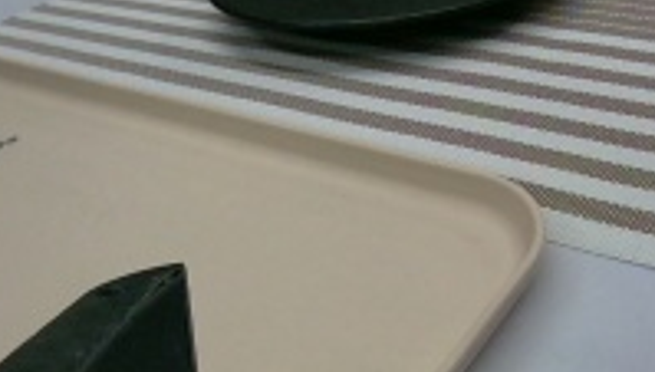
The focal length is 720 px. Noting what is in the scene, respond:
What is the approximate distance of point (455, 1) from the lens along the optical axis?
359 millimetres

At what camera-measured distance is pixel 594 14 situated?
0.348 metres

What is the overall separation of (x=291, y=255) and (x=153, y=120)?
0.126 meters

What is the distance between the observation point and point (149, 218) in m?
0.265

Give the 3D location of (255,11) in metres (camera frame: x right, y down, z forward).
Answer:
(-0.034, -0.087, 0.379)

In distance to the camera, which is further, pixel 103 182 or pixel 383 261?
pixel 103 182

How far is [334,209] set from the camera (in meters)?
0.247

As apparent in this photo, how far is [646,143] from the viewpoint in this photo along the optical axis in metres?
0.247

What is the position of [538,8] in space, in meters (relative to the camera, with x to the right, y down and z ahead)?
(0.109, -0.092, 0.366)

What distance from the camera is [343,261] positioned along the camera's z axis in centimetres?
22.3

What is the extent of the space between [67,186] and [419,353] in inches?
6.75

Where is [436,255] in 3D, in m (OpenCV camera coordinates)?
(0.034, 0.021, 0.217)

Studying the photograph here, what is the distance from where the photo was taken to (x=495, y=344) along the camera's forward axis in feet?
0.606

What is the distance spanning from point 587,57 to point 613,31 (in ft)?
0.096

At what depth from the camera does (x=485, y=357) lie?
18.2cm

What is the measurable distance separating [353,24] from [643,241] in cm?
17.6

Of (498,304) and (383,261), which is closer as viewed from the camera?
(498,304)

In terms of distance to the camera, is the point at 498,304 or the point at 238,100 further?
the point at 238,100

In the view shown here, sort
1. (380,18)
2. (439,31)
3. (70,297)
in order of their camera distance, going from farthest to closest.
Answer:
(439,31) → (380,18) → (70,297)

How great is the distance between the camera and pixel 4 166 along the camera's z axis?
0.321m

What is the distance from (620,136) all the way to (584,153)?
1.8 cm

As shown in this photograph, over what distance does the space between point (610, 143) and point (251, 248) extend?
133 mm

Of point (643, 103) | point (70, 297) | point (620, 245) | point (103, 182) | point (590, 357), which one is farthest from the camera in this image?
point (103, 182)
